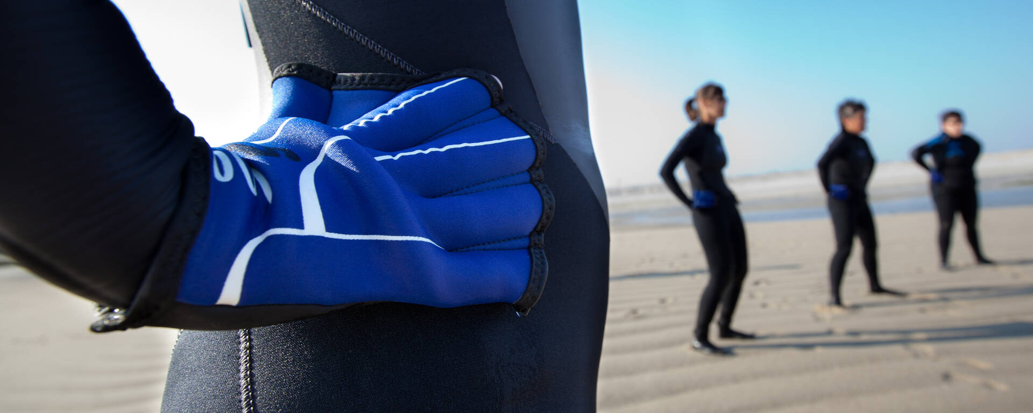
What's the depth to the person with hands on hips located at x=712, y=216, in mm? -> 3760
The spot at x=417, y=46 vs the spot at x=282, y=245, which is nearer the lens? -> spot at x=282, y=245
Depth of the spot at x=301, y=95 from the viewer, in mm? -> 1112
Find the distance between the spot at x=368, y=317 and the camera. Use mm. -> 1044
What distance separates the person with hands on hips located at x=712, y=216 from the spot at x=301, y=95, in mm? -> 3099
